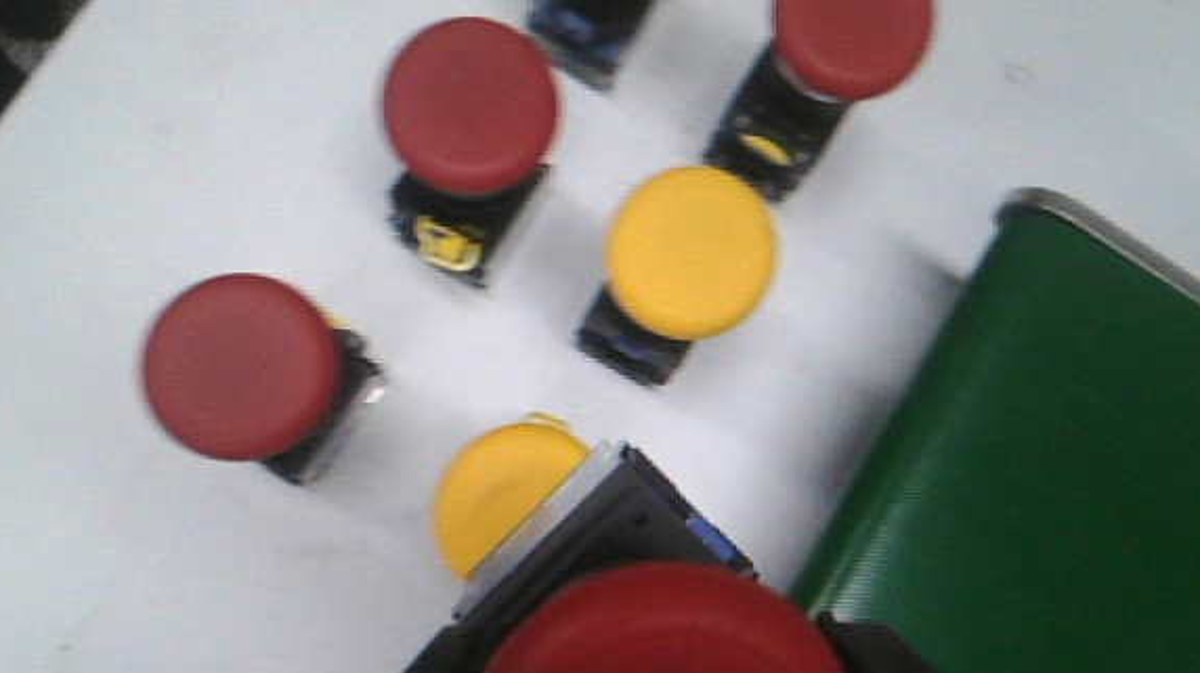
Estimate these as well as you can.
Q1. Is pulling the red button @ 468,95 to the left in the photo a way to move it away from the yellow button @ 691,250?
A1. yes

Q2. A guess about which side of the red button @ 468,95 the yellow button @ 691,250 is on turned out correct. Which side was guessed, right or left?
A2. right

